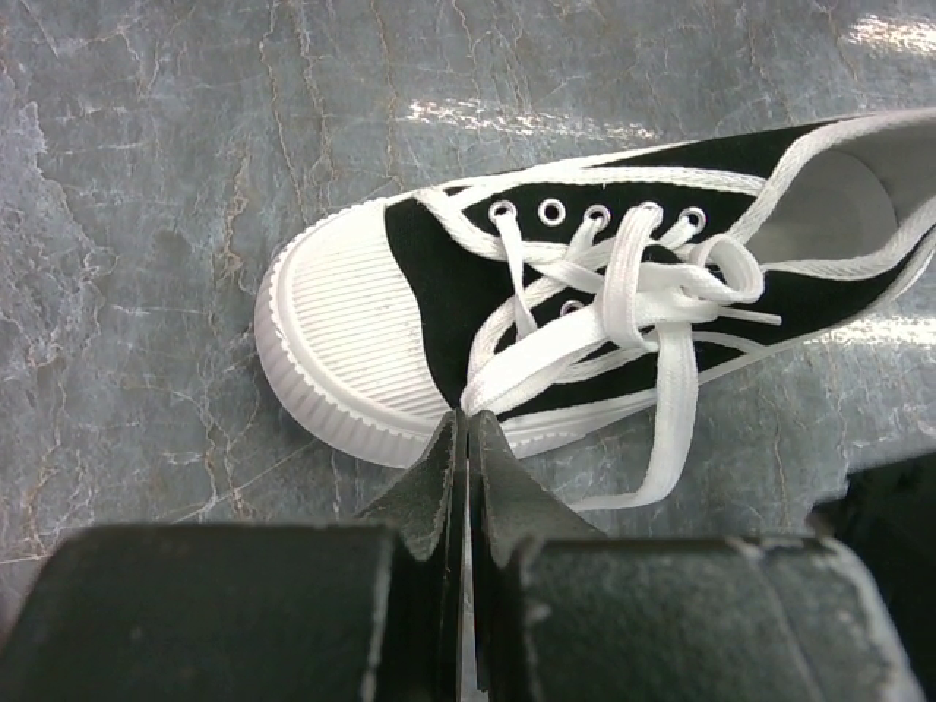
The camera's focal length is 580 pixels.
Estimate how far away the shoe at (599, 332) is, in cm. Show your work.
Physical span ≈ 20.3 cm
Edges: (270, 382), (907, 287)
Span in pixels = √((907 - 270)² + (382 - 287)²) = 644 px
Depth = focal length · physical span / span in pixels = 580 · 20.3 / 644 = 18.3 cm
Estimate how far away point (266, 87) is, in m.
0.223
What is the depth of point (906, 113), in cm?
17.3
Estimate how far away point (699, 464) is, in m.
0.227
